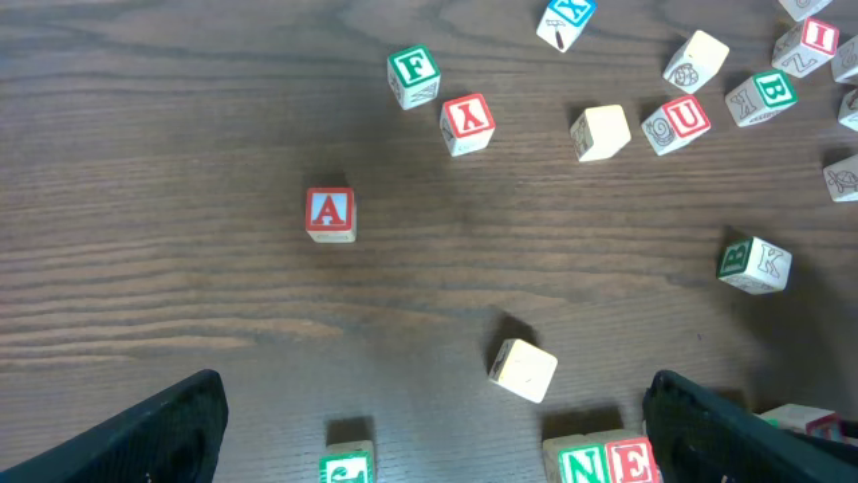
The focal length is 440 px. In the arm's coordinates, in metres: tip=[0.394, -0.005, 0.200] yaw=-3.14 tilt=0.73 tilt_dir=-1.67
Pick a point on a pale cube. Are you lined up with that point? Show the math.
Pale cube: at (599, 132)
Spot straight below the gripper: (399, 373)
Error right in the image ≈ 0.138 m
Error up in the image ≈ 0.171 m
Image right, in the arm's axes = (cos(yaw), sin(yaw)) = (cos(-3.14), sin(-3.14)) = (-1.000, -0.002)
Image up, in the arm's axes = (-sin(yaw), cos(yaw)) = (0.002, -1.000)
Move = error right × image right + error up × image up = 0.138 × (-1.000, -0.002) + 0.171 × (0.002, -1.000) = (-0.138, -0.171) m
Goal = tip + move = (0.394, -0.005) + (-0.138, -0.171) = (0.256, -0.176) m
Distance to move = √((-0.138)² + (-0.171)²) = 0.220 m
Lined up (within 0.02 m)? 0.220 ≥ 0.02, so no
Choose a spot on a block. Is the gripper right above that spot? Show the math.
Block: at (699, 59)
Spot straight below the gripper: (399, 373)
Error right in the image ≈ 0.226 m
Error up in the image ≈ 0.240 m
Image right, in the arm's axes = (cos(yaw), sin(yaw)) = (cos(-3.14), sin(-3.14)) = (-1.000, -0.002)
Image up, in the arm's axes = (-sin(yaw), cos(yaw)) = (0.002, -1.000)
Move = error right × image right + error up × image up = 0.226 × (-1.000, -0.002) + 0.240 × (0.002, -1.000) = (-0.226, -0.240) m
Goal = tip + move = (0.394, -0.005) + (-0.226, -0.240) = (0.168, -0.245) m
Distance to move = √((-0.226)² + (-0.240)²) = 0.330 m
Lined up (within 0.02 m)? 0.330 ≥ 0.02, so no
